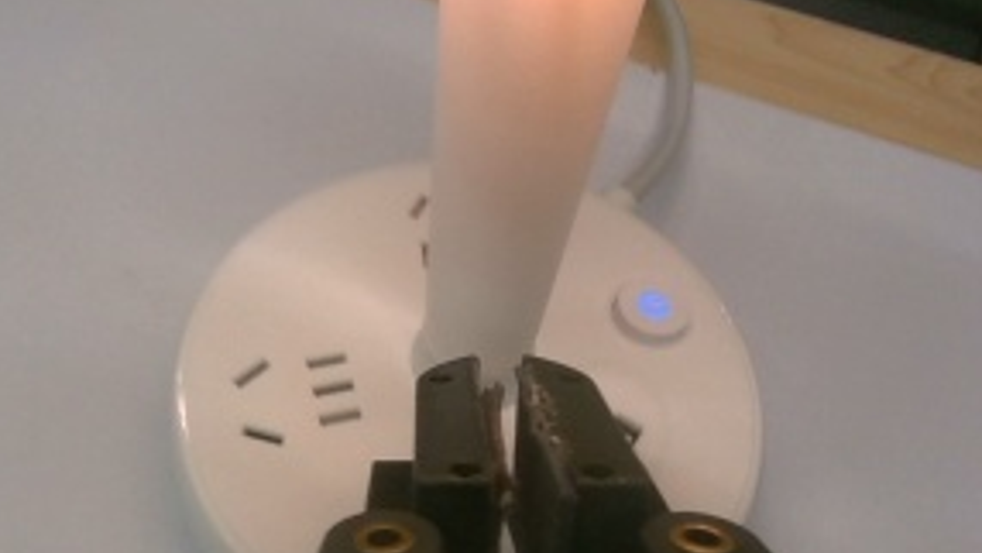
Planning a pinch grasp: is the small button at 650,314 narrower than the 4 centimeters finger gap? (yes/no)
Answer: yes
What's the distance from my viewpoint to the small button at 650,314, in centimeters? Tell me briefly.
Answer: Seen from the camera, the small button at 650,314 lies at a depth of 15.5 centimeters.
